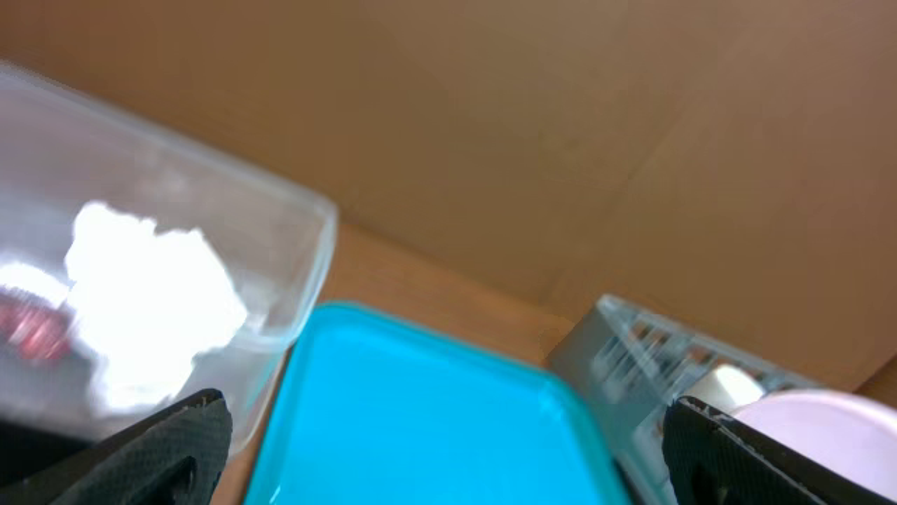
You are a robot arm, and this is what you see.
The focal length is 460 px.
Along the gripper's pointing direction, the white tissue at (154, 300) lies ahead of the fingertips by 16.7 centimeters.
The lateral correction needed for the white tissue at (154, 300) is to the left.
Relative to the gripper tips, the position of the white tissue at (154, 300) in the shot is higher.
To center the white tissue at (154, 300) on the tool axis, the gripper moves 18.3 centimeters to the left and 7.6 centimeters down.
